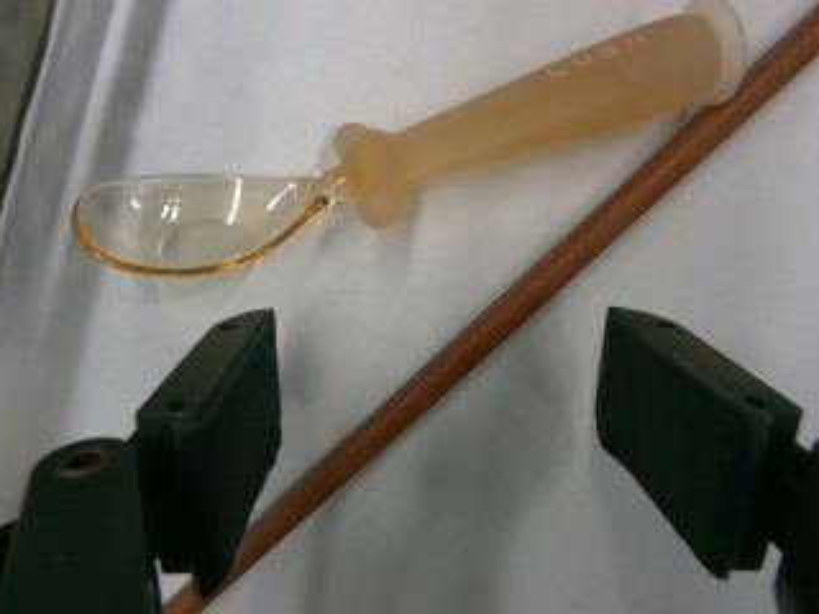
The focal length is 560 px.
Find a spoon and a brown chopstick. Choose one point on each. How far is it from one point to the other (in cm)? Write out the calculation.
Spoon: at (165, 223), depth ≈ 11.8 cm
Brown chopstick: at (444, 364), depth ≈ 11.5 cm
Offset across the image ≈ 6.6 cm
Depth offset = 11.8 − 11.5 = 0.3 cm
Distance = √(offset across the image² + depth offset²) = √(6.6² + 0.3²) = 6.6 cm
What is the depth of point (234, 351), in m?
0.08
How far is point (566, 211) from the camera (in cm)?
11.9
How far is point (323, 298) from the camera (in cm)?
11.7
